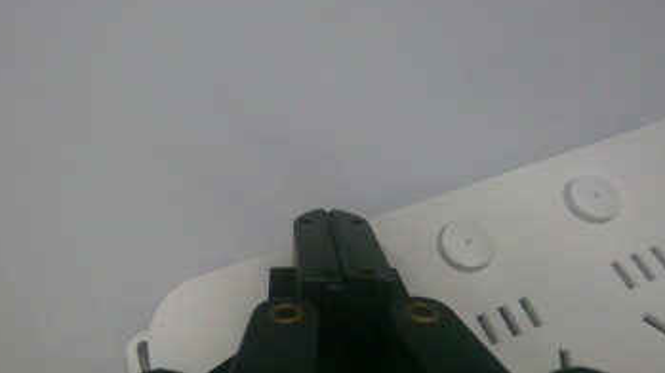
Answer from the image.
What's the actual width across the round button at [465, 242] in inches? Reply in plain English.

In reality, the round button at [465, 242] is 0.5 in wide.

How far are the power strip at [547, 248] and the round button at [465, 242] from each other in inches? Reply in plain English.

The real-world distance between the power strip at [547, 248] and the round button at [465, 242] is approximately 0.9 in.

